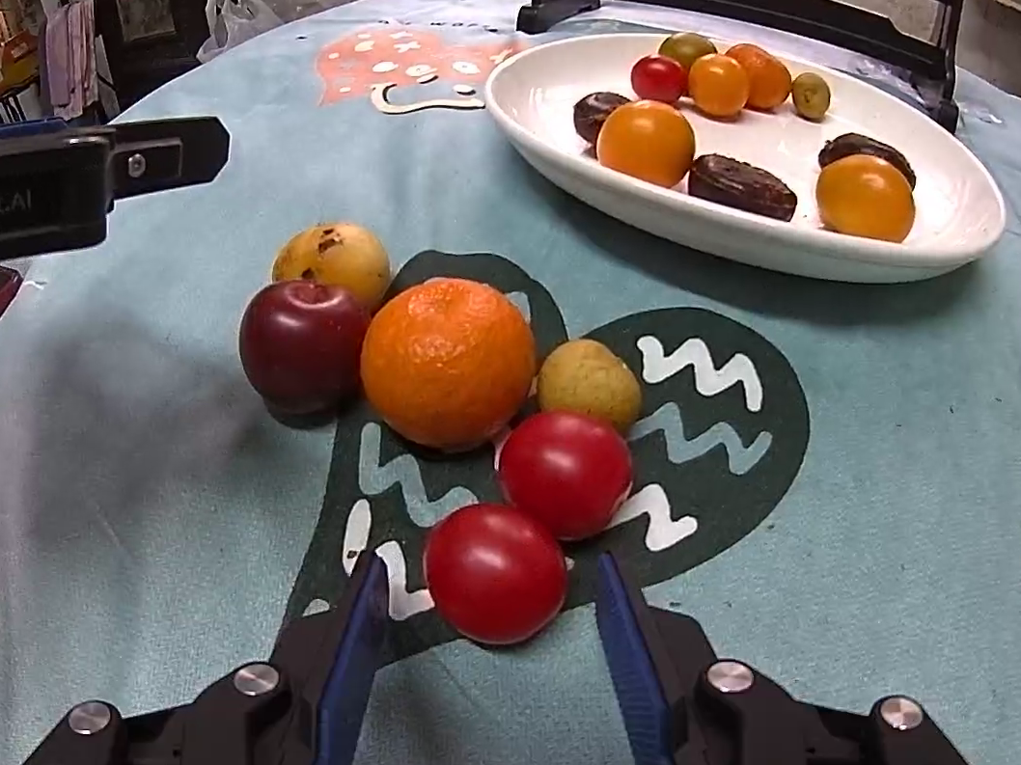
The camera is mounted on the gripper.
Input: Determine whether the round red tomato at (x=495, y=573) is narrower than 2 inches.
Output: yep
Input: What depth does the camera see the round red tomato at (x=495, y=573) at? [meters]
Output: Depth: 0.114 meters.
